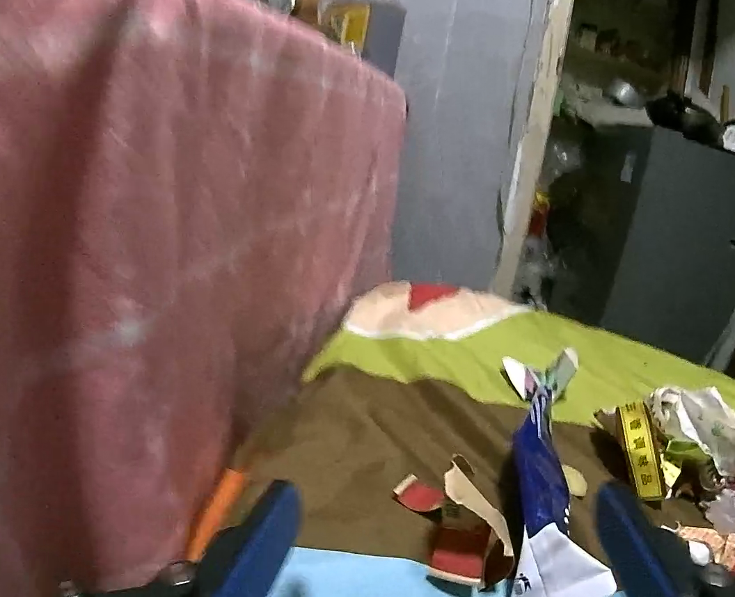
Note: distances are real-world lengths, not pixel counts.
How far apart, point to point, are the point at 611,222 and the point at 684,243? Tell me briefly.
Straight line: 0.236 metres.
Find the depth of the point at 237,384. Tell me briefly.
The depth is 0.273 metres.
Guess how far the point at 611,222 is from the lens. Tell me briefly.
Somewhere near 1.131 metres.
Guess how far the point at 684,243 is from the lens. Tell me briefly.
Its depth is about 0.976 metres.
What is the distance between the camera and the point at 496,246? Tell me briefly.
About 0.768 metres.
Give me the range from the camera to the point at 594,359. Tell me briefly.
It's about 0.340 metres away.
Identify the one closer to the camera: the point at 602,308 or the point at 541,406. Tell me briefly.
The point at 541,406 is closer to the camera.
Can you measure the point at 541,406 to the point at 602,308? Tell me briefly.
Around 1.065 metres.
